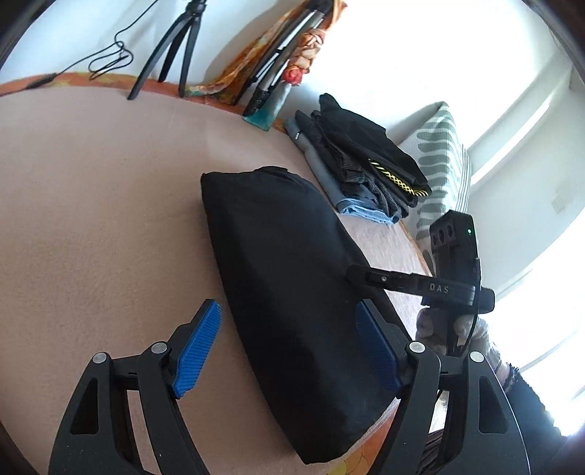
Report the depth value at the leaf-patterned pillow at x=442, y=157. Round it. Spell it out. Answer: Fifty-seven centimetres
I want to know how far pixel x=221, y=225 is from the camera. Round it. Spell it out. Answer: Seventeen centimetres
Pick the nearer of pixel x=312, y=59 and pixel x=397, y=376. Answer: Pixel x=397, y=376
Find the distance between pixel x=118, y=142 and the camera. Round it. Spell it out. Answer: Seventeen centimetres
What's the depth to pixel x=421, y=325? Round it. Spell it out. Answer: Twenty-one centimetres
